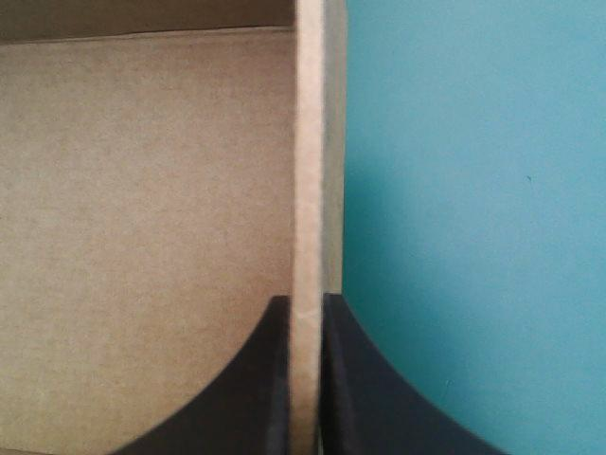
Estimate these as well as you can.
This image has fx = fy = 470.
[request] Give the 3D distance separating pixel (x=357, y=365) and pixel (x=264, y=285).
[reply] 8.8 cm
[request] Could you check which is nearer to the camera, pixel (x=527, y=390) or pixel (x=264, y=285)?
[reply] pixel (x=264, y=285)
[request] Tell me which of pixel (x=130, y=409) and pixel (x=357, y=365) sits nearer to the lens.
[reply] pixel (x=357, y=365)
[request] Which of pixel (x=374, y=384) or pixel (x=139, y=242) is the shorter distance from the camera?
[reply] pixel (x=374, y=384)
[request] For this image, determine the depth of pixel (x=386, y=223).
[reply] 28.4 cm
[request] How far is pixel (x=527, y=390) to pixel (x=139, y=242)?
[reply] 21.3 cm
